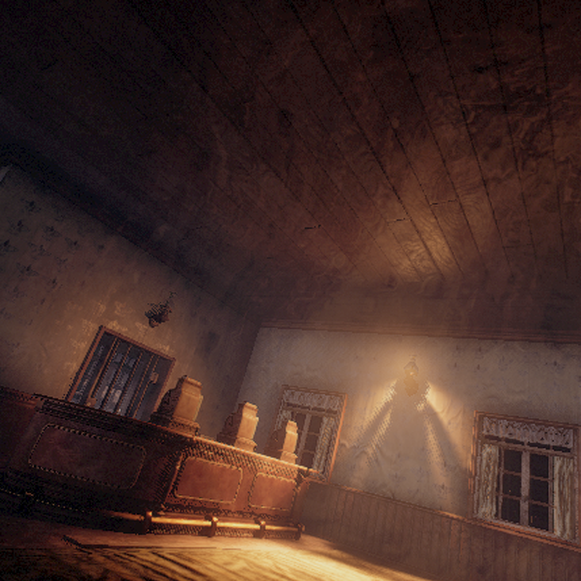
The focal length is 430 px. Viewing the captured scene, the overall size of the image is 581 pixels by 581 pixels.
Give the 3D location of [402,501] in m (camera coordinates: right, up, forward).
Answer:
(1.87, -3.46, 7.21)

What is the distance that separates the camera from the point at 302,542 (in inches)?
263

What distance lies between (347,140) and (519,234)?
2.39m

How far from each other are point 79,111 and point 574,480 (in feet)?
26.6

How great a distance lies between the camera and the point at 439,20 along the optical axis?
2.93m

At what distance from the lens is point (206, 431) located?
932cm

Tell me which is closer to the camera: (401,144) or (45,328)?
(401,144)

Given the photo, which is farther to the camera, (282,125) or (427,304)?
(427,304)

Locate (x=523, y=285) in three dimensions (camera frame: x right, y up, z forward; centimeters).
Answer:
(333, 8, 592)

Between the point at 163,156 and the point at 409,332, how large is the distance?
17.9 ft

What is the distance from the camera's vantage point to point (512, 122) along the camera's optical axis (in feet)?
11.5

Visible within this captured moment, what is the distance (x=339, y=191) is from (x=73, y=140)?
3.48 metres

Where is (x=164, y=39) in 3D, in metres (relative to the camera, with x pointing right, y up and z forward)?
(-1.10, 2.22, 3.82)

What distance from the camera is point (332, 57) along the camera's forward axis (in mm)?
3471

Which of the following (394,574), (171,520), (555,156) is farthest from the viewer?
(394,574)

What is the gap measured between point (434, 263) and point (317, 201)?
1971 millimetres

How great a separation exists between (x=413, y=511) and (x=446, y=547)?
2.20 feet

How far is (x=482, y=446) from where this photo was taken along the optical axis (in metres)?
6.86

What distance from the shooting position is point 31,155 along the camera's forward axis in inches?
251

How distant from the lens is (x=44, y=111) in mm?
5332

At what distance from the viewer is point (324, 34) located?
330cm

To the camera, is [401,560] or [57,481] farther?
[401,560]

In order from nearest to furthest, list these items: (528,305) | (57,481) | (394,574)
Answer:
(57,481) → (394,574) → (528,305)
